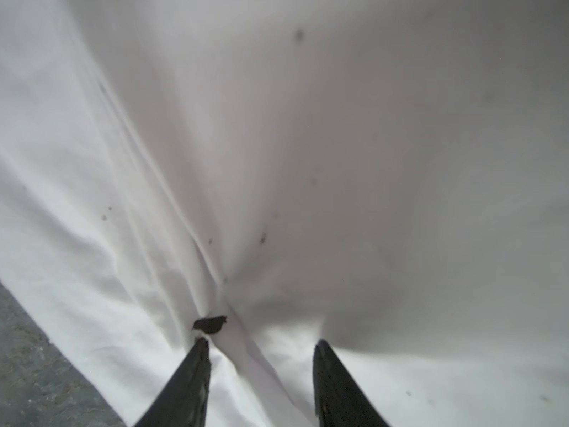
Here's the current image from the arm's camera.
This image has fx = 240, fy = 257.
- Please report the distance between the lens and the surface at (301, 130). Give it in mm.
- That's 78 millimetres.
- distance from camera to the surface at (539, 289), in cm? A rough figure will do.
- About 9 centimetres from the camera.
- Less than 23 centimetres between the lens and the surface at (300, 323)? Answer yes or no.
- yes
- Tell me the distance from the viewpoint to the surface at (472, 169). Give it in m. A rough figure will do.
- Close to 0.08 metres.
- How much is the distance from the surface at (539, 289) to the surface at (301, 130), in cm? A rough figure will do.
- approx 9 centimetres
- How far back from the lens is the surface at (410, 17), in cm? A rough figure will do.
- It's about 7 centimetres away.
